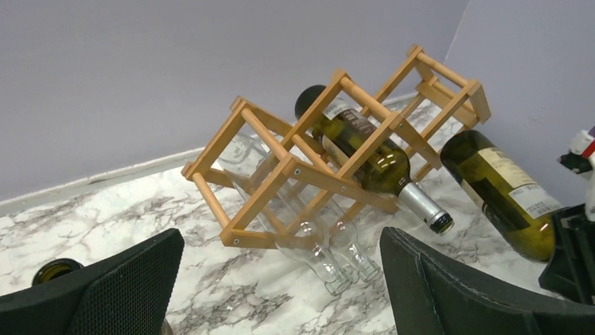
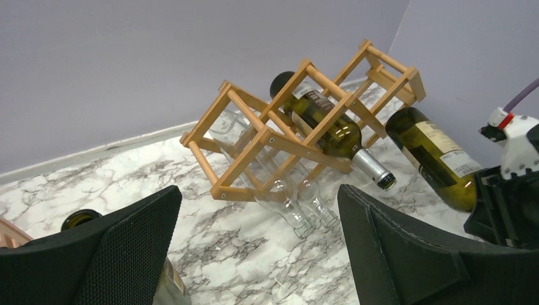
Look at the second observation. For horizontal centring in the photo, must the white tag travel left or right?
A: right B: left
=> B
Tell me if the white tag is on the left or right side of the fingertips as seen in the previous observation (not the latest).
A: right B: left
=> A
